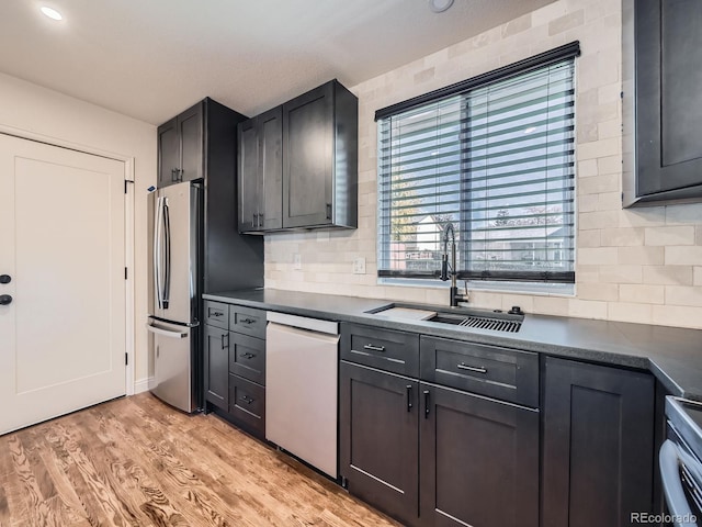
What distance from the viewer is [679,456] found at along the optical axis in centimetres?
69

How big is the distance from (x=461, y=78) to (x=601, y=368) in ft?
5.82

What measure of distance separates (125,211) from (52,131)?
745mm

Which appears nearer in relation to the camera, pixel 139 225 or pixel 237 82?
pixel 237 82

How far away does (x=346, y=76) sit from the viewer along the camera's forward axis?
88.7 inches

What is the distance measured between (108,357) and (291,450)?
2.01 m

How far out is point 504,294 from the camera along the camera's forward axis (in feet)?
5.75

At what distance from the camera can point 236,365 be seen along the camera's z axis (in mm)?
2238

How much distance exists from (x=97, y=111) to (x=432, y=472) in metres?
3.63

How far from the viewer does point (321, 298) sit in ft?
7.50

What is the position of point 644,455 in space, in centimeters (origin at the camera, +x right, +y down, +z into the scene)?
(91, 59, 94)

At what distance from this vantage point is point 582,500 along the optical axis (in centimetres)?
104

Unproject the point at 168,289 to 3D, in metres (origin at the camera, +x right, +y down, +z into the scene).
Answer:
(-1.55, 0.22, 2.59)

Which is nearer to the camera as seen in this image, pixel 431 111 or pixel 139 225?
pixel 431 111

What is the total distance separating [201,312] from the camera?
8.28ft

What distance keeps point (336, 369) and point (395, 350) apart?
390 millimetres

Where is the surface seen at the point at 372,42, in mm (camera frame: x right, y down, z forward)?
(132, -1368, 1888)

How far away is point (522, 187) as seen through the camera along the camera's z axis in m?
1.73

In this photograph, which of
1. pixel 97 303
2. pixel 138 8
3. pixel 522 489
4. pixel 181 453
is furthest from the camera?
pixel 97 303

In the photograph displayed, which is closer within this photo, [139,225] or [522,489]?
[522,489]

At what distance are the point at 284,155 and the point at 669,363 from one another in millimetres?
2369

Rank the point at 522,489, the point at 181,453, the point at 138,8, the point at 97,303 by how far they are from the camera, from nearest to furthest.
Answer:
the point at 522,489, the point at 138,8, the point at 181,453, the point at 97,303

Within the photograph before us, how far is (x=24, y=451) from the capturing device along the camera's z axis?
2.00 metres
